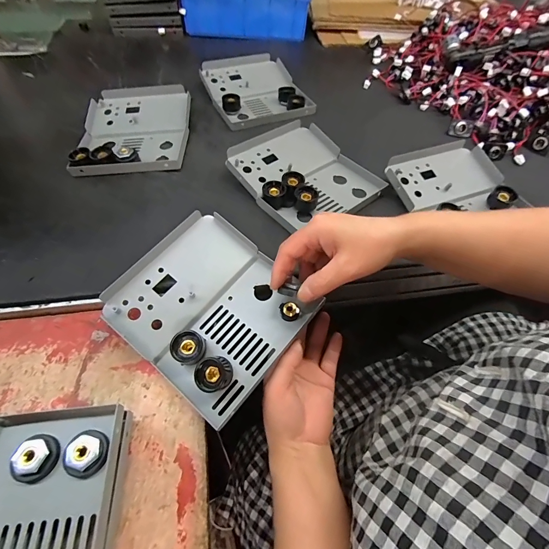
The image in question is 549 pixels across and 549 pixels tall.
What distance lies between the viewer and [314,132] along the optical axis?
0.48 metres

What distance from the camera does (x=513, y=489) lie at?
16.6 cm

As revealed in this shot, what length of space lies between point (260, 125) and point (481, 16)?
1.656 feet

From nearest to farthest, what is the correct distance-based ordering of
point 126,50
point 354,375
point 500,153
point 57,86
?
1. point 354,375
2. point 500,153
3. point 57,86
4. point 126,50

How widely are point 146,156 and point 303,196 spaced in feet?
0.83

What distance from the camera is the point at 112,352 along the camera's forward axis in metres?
0.32

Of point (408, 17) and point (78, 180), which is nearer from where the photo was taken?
point (78, 180)

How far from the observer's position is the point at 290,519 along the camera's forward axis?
25.0 centimetres

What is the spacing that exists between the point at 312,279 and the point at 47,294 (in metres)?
0.28

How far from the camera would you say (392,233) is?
10.21 inches

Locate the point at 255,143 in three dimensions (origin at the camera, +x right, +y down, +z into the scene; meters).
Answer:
(-0.028, -0.188, 0.457)

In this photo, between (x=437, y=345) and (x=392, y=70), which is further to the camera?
(x=392, y=70)

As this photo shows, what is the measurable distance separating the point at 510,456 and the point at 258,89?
62.3 cm

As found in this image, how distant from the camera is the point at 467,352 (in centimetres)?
42.0

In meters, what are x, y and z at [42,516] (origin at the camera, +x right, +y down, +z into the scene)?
(-0.157, 0.164, 0.216)

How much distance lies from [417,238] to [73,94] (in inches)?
26.46

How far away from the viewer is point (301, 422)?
0.950 ft

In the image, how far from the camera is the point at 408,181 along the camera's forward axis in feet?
1.42

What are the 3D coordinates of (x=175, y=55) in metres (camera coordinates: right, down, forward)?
(-0.224, -0.498, 0.725)

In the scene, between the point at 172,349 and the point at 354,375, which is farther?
the point at 354,375

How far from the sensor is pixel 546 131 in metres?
0.51

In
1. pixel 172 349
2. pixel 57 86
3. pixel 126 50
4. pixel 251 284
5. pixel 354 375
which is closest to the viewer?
pixel 172 349

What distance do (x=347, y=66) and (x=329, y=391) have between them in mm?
678
